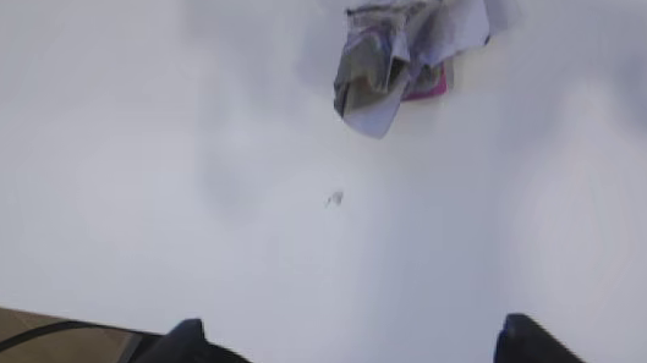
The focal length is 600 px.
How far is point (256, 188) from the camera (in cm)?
24.2
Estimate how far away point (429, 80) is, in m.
0.206
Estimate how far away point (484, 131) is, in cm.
21.2
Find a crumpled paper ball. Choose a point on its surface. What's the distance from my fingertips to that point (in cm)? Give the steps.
Where the fingertips would meet: pixel (347, 333), depth ~ 12.1 cm
Crumpled paper ball: pixel (402, 47), depth ~ 18.2 cm
Ahead = object depth - fingertip depth = 18.2 - 12.1 = 6.1 cm
Right of the fingertips ~ 1.6 cm
Down from the fingertips ~ -7.4 cm
Distance = sqrt(ahead**2 + right**2 + down**2) = sqrt(6.1**2 + 1.6**2 + (-7.4)**2) = 9.7 cm
